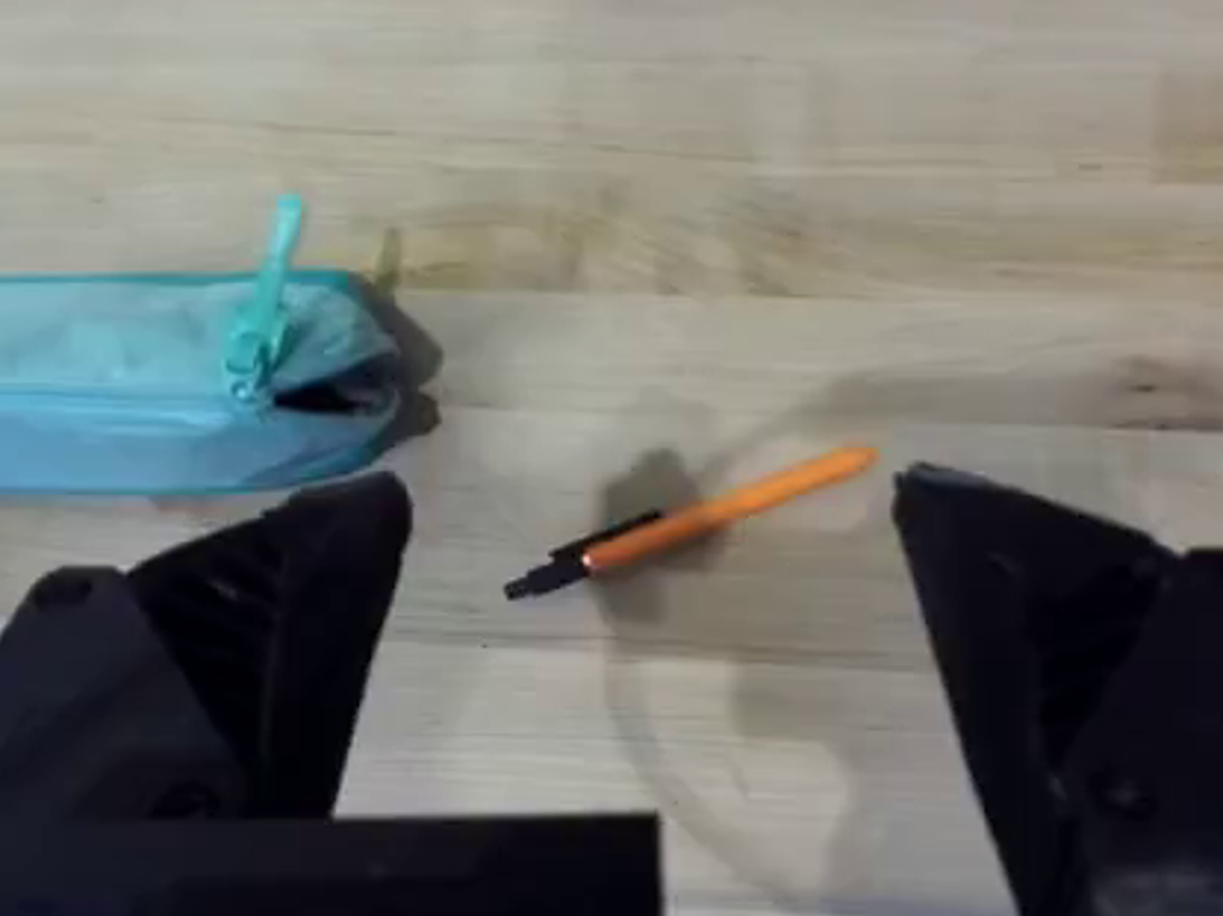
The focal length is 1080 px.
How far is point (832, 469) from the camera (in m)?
0.393
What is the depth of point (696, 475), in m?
0.405
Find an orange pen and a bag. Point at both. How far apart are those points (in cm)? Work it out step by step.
Orange pen: pixel (635, 540), depth ≈ 39.7 cm
Bag: pixel (110, 381), depth ≈ 33.8 cm
Difference in the image plane ≈ 17.3 cm
Depth difference = 39.7 − 33.8 = 5.9 cm
Straight-line distance = √(difference in the image plane² + depth difference²) = √(17.3² + 5.9²) = 18.3 cm
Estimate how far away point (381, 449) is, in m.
0.418
